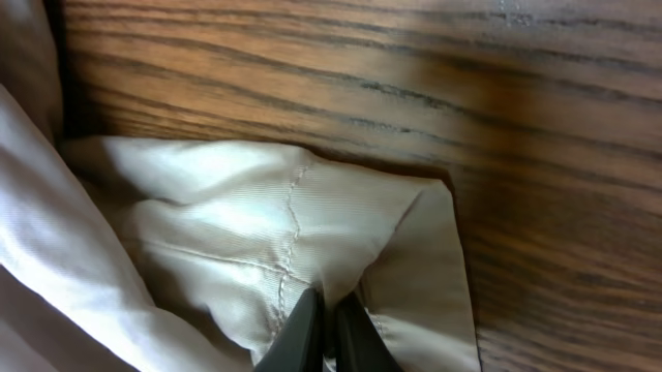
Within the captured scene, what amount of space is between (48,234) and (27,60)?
0.198 ft

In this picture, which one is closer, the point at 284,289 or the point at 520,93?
the point at 520,93

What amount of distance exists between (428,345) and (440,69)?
74 millimetres

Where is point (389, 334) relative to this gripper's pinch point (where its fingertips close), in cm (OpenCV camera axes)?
(1.8, 0.8, 0.0)

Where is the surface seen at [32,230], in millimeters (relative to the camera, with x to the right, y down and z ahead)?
(-78, 12, 87)

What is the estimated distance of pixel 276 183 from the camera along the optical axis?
0.309 ft

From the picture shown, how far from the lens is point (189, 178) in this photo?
10.5 cm

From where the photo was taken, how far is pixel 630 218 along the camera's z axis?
7.2 centimetres

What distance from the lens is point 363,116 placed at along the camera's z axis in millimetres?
86

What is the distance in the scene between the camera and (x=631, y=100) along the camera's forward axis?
2.62 inches

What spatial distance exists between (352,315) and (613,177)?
0.209ft

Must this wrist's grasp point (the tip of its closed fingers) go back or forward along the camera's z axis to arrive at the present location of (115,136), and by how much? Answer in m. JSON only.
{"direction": "forward", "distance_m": 0.021}

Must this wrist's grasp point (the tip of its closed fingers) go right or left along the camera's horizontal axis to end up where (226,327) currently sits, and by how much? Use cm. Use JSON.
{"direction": "left", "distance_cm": 3.2}

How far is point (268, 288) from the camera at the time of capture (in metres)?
0.101

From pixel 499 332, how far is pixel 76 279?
0.115m

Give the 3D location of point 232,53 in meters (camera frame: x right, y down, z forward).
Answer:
(-0.027, -0.037, 0.094)

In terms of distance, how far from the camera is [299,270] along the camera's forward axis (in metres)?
0.096

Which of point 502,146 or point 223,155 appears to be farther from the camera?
point 223,155

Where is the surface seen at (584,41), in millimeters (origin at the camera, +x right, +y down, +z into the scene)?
(51, -29, 67)

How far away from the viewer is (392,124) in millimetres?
84

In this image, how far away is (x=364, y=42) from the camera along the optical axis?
0.081 m

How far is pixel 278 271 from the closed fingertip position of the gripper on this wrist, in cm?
1.7

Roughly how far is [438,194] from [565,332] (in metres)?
0.047

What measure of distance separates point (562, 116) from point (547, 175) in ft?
0.043

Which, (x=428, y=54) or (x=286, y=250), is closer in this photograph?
(x=428, y=54)
